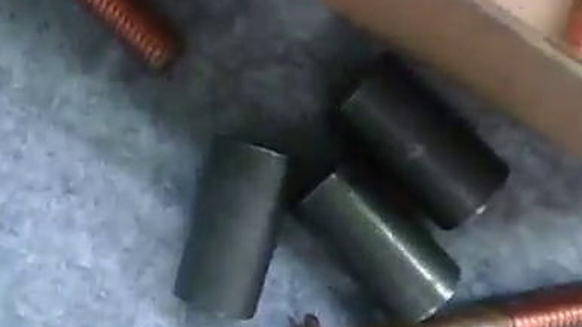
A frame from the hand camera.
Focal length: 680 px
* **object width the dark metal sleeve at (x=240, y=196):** 0.7 inches.
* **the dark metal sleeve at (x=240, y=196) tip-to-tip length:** 1.3 inches.
